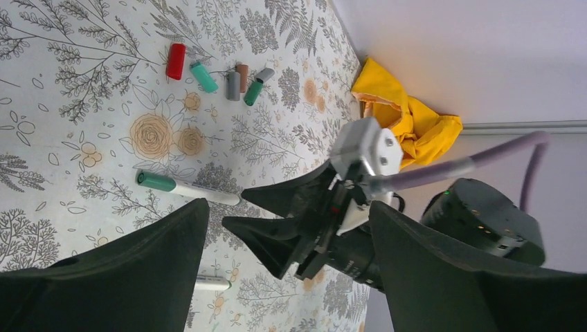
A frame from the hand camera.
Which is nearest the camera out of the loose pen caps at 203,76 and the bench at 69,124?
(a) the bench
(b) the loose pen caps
a
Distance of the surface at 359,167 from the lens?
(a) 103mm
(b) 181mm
b
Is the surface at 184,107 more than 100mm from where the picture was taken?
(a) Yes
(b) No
a
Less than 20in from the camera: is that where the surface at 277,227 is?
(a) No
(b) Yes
b
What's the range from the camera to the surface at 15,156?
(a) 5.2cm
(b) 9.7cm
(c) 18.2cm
c
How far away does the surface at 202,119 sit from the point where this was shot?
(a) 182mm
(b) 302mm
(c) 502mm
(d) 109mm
b
